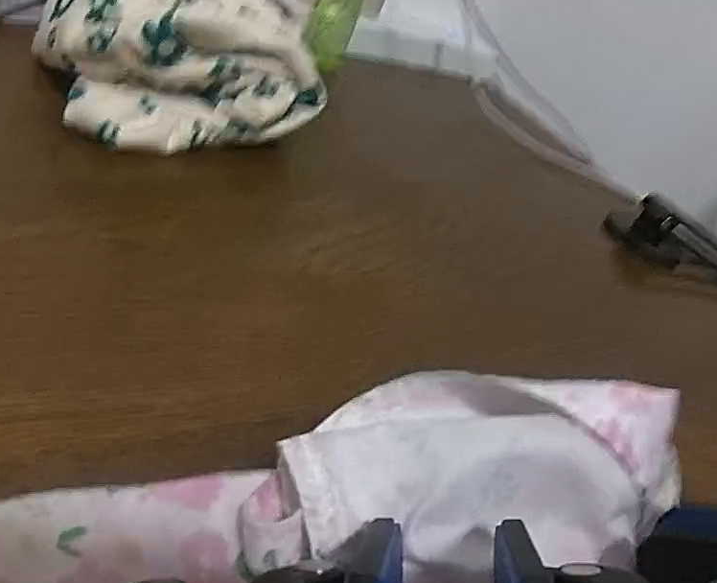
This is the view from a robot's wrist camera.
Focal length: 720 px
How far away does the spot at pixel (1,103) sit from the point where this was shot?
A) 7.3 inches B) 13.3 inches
B) 13.3 inches
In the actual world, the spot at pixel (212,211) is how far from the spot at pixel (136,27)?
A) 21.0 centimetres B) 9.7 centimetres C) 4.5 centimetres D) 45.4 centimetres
B) 9.7 centimetres
